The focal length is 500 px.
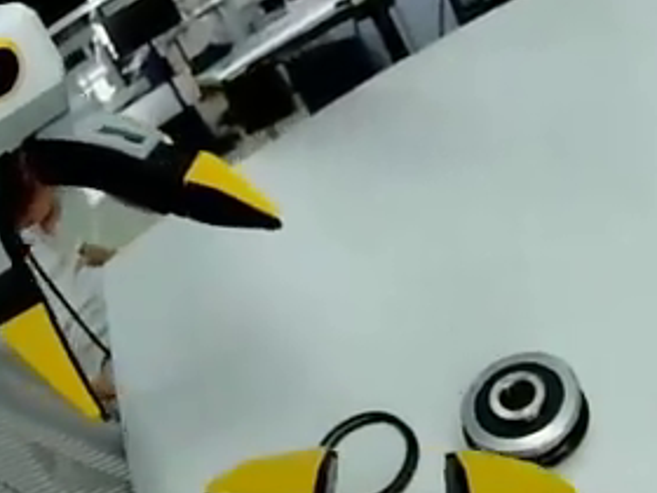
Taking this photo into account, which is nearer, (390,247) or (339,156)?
(390,247)

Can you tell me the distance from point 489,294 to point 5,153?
0.234m

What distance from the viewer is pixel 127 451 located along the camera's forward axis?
0.842 ft

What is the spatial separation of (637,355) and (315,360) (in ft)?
0.494

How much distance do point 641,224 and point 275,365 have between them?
198 millimetres

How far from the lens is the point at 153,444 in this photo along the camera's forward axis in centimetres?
25.2

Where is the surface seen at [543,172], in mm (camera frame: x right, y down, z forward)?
(127, -43, 275)

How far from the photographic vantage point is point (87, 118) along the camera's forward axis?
22.0 cm

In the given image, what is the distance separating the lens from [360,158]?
0.419 m

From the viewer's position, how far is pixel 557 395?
0.143 m

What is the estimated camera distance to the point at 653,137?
9.60 inches

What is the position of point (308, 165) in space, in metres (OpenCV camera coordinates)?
(-0.019, -0.076, 0.466)

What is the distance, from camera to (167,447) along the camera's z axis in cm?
24.5

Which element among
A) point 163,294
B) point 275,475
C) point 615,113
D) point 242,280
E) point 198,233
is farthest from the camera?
point 198,233

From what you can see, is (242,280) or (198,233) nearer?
(242,280)

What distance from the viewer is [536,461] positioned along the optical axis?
0.140 metres

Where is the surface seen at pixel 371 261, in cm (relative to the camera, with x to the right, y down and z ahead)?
(2.5, 0.9, 29.0)

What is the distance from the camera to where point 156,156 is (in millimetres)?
217

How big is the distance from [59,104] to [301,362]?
6.85 inches

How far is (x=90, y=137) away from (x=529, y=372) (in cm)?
21.0

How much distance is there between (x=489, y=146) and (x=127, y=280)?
35.1cm

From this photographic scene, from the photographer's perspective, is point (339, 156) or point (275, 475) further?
point (339, 156)

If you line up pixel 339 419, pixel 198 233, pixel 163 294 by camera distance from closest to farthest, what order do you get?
1. pixel 339 419
2. pixel 163 294
3. pixel 198 233
